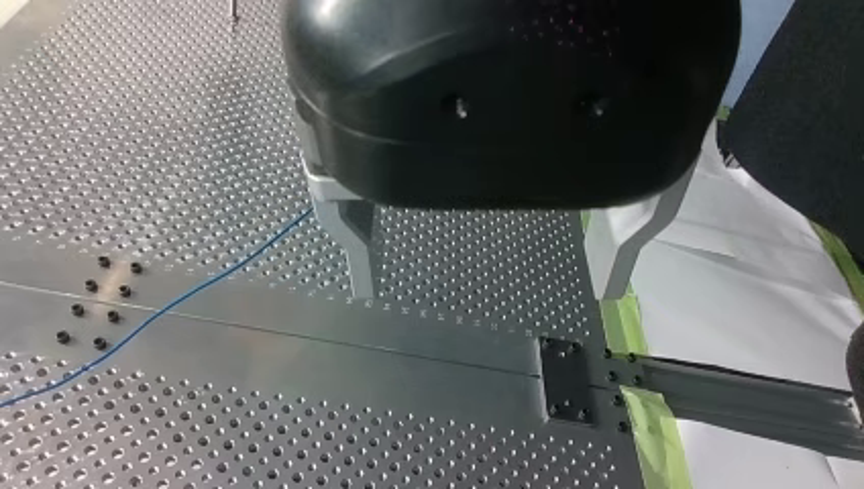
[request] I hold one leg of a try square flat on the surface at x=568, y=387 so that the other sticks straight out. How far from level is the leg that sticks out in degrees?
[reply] 88
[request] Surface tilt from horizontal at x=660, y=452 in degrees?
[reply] 3
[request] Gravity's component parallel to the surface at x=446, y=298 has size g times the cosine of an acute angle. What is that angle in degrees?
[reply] 90
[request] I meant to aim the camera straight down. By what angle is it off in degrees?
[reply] 47
